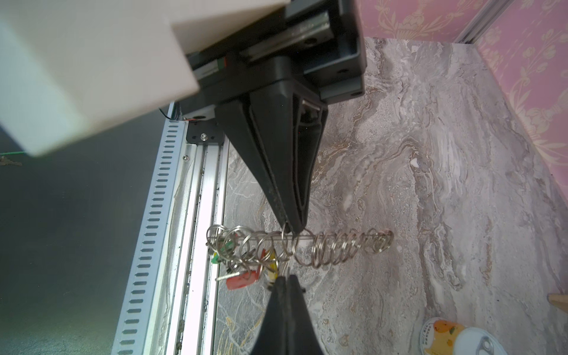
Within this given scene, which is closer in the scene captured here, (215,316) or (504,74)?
(215,316)

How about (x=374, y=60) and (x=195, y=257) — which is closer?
(x=195, y=257)

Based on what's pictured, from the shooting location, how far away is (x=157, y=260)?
31.0 cm

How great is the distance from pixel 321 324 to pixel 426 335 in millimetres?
155

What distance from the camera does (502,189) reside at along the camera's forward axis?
0.42 metres

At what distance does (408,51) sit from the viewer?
565 millimetres

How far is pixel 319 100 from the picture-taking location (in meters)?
0.12

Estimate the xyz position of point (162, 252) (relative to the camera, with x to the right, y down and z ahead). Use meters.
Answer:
(-0.194, 0.119, 0.315)

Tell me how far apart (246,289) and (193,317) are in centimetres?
8.1

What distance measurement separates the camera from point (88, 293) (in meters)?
0.28

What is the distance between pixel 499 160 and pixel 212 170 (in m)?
0.62

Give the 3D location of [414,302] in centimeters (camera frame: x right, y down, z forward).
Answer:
(20.6, 19.6, 32.1)

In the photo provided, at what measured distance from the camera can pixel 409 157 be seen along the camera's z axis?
428 millimetres

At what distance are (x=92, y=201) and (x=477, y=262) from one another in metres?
0.67

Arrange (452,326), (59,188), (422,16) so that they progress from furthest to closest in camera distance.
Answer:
(422,16)
(59,188)
(452,326)

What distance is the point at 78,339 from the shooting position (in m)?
0.27

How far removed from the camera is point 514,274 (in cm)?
35.4

